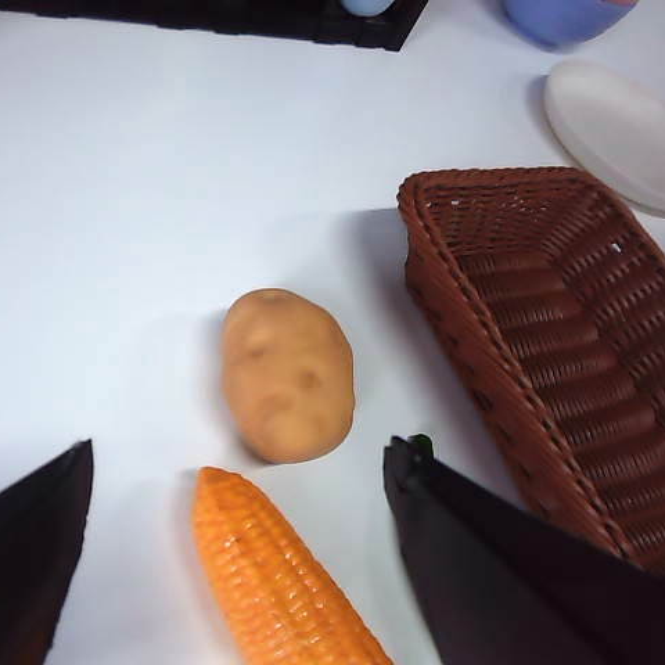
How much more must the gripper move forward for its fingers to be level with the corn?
7 cm
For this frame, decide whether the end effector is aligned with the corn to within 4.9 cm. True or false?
False
